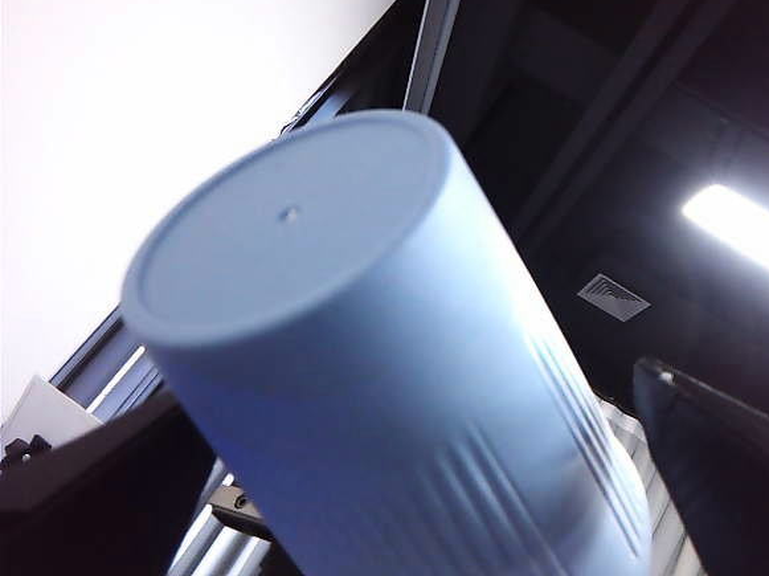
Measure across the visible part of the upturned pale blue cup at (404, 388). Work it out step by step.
Physical size ~ 5.8 cm
Edges: (241, 481), (547, 309)
Size in pixels = sqrt((547 - 241)**2 + (481 - 309)**2) = 351 px
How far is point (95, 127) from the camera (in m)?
0.941
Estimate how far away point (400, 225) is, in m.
0.085
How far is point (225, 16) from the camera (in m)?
1.141
